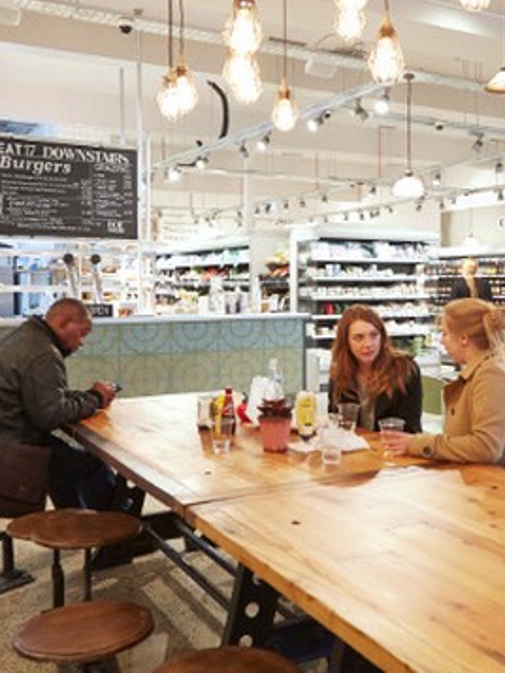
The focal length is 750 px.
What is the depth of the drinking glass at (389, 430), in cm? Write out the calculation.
Edge pixels: (389, 416), (395, 455)
True span ≈ 13.7 cm
Span in the image = √((395 − 389)² + (455 − 416)²) = 39 px
Depth = focal length × true span ÷ span in the image = 750 × 13.7 ÷ 39 = 263.5 cm
